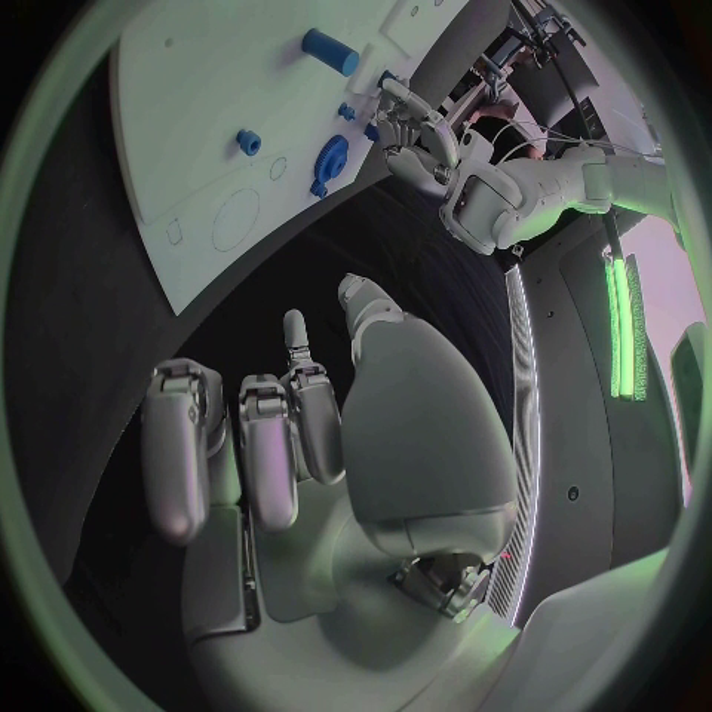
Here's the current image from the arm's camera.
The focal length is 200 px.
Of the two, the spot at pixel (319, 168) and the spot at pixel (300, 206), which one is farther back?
the spot at pixel (300, 206)

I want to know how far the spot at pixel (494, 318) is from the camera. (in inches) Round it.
about 61 inches

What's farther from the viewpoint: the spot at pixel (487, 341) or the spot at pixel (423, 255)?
the spot at pixel (487, 341)

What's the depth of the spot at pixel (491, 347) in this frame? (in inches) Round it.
about 54 inches

